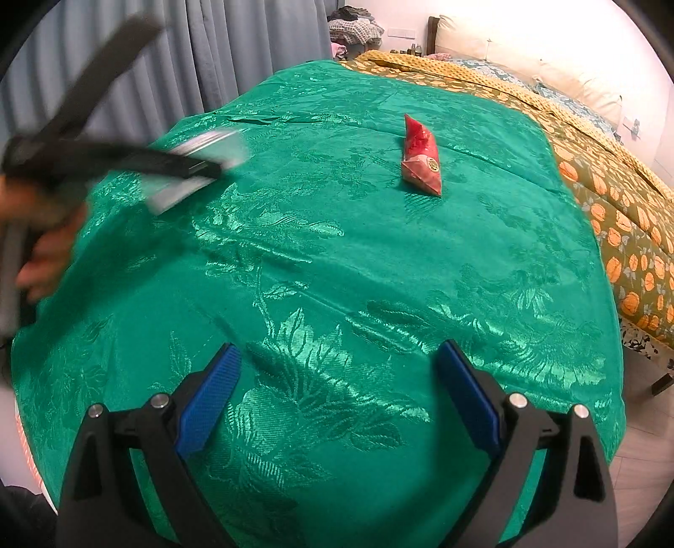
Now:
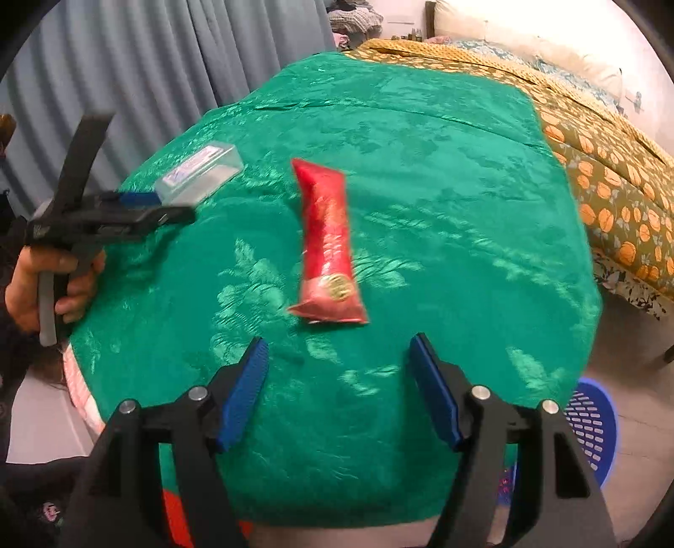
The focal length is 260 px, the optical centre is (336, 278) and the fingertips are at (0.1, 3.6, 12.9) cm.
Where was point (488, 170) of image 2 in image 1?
[514, 230]
